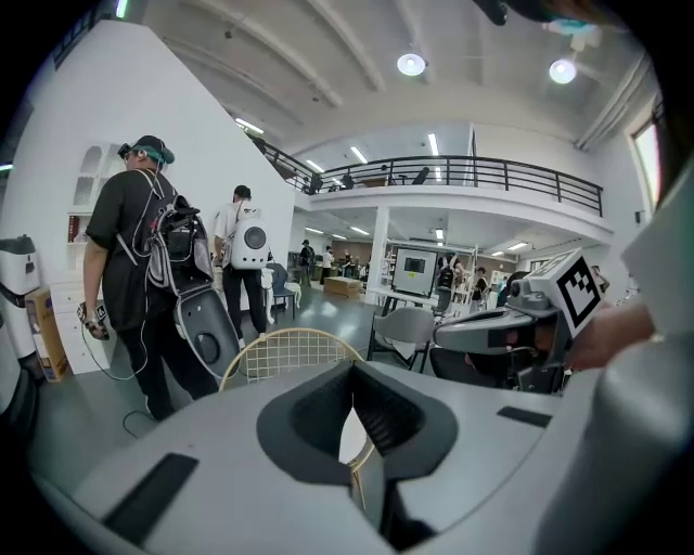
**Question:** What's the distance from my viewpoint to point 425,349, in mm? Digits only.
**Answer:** 1192

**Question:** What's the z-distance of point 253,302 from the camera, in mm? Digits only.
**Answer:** 1483

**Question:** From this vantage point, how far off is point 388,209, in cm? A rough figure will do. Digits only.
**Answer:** 333

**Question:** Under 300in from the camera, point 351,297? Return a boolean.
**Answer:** true

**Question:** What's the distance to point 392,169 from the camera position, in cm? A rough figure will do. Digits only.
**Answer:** 334

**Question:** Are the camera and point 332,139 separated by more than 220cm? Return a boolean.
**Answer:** true

